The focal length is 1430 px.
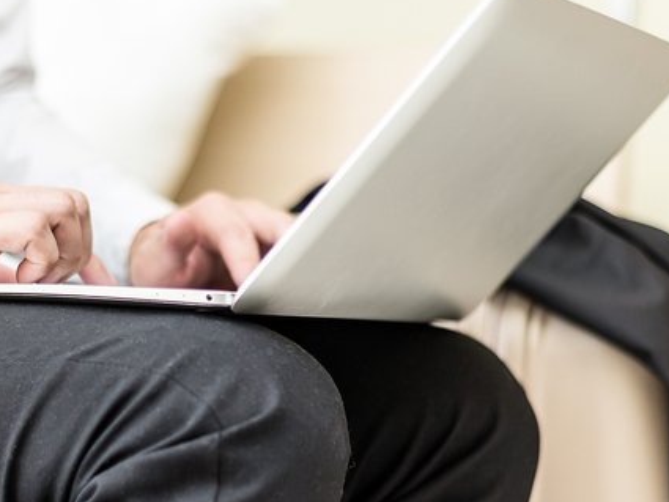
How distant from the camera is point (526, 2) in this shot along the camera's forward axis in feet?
2.03

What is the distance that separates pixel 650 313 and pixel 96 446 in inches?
18.5

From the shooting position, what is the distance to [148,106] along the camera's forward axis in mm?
1348

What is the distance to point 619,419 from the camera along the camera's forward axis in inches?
37.2

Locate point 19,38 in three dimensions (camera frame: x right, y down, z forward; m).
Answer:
(-0.24, -0.16, 1.09)

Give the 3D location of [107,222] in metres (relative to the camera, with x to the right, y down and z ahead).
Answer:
(-0.15, -0.02, 0.97)

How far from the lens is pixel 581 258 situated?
989mm

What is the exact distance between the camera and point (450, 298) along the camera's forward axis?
828 millimetres

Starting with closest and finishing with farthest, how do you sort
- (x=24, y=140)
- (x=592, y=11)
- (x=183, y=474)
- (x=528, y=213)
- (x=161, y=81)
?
(x=183, y=474)
(x=592, y=11)
(x=528, y=213)
(x=24, y=140)
(x=161, y=81)

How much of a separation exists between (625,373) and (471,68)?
15.1 inches

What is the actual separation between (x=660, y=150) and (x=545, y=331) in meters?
0.81

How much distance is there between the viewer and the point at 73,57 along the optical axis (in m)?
1.39

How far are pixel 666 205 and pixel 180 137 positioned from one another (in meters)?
0.66

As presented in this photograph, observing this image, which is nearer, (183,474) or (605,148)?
(183,474)

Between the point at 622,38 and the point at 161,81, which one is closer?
the point at 622,38

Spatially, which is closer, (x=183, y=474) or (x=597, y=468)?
(x=183, y=474)

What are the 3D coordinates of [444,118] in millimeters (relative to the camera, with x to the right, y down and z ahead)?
(48, -58, 637)

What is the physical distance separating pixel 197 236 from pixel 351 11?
958 millimetres

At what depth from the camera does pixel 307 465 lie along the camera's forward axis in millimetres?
581

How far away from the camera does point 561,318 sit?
0.98m

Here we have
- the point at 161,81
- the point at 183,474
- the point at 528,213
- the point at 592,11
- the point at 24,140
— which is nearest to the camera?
the point at 183,474

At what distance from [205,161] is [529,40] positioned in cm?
79

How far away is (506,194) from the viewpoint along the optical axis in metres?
0.78
